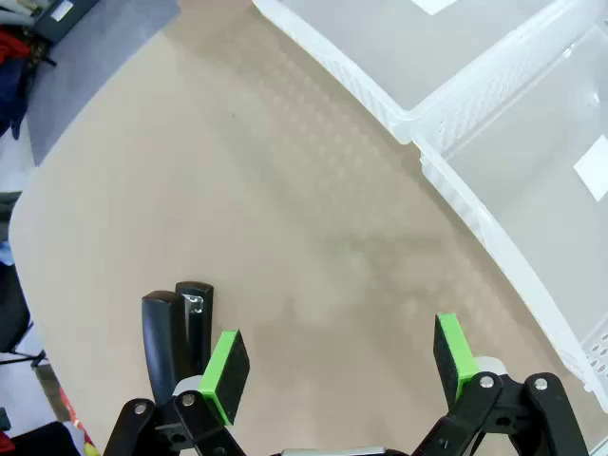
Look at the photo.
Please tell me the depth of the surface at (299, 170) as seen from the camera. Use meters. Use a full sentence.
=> From where the picture was taken, the surface at (299, 170) is about 0.263 meters away.
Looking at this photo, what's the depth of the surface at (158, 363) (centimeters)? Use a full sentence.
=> Along the camera's viewing axis, the surface at (158, 363) is 21.4 centimeters out.
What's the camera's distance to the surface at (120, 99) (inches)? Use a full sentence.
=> The surface at (120, 99) is at a depth of 12.6 inches.
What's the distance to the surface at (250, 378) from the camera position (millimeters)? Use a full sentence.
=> The camera sees the surface at (250, 378) at a depth of 255 millimeters.
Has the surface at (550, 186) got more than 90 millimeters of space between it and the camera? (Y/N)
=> Y.
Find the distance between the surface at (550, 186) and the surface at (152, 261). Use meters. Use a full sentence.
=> The surface at (550, 186) and the surface at (152, 261) sit about 0.336 meters from each other.
